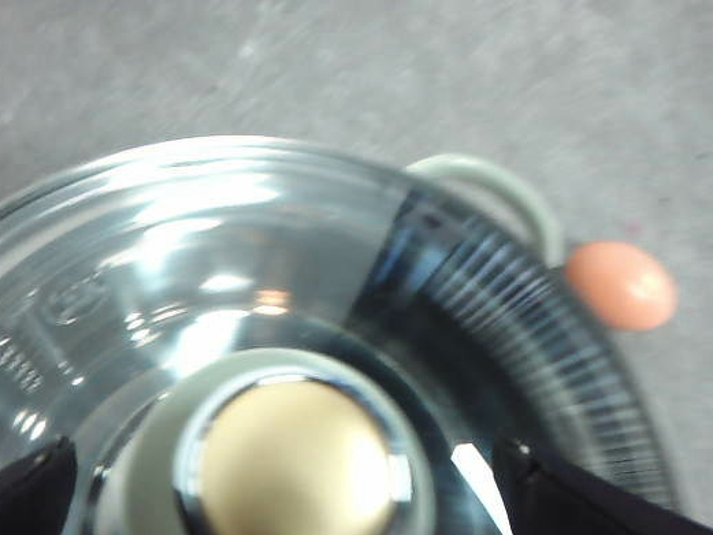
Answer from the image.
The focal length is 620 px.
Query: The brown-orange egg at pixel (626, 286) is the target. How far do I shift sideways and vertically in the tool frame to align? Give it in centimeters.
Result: right by 18.6 cm / down by 2.6 cm
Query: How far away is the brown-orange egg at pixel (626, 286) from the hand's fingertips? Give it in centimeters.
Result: 28.4 cm
